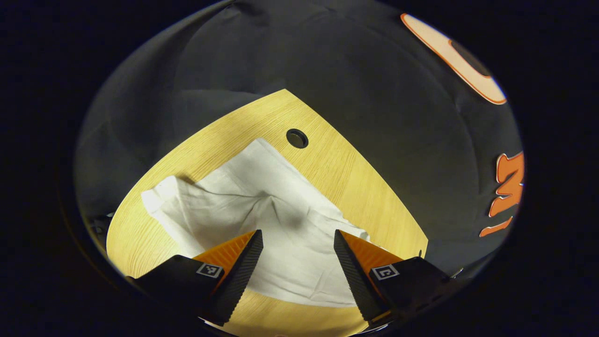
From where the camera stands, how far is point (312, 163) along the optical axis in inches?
13.38

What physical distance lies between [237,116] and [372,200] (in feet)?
1.435

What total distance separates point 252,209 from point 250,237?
0.098 meters

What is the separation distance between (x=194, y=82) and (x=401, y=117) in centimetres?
57.1

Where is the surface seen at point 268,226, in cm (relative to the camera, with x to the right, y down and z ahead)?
(-5.1, 10.0, 22.3)

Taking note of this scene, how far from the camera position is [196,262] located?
2.42 inches

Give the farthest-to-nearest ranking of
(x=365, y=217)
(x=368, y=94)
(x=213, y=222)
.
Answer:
(x=365, y=217) → (x=368, y=94) → (x=213, y=222)

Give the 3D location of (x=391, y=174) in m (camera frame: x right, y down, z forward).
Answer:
(0.275, 0.010, 0.390)

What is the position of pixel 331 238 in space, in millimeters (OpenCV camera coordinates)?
(64, 156, 272)

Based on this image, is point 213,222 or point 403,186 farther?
point 403,186

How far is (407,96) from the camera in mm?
213

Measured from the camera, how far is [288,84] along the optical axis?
340mm

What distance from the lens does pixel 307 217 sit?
26.9 cm

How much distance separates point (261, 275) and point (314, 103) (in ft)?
1.435

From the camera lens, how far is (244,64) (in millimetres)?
282

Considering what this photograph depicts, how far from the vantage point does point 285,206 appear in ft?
0.837

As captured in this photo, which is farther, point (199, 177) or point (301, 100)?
point (301, 100)

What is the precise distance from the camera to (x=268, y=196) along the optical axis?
246 millimetres

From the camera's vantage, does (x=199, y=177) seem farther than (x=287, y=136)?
No

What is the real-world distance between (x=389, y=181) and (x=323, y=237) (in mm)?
305

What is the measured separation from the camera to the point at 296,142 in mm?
340

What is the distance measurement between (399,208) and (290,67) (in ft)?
2.056

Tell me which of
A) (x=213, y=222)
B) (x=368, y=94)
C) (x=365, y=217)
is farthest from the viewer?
(x=365, y=217)
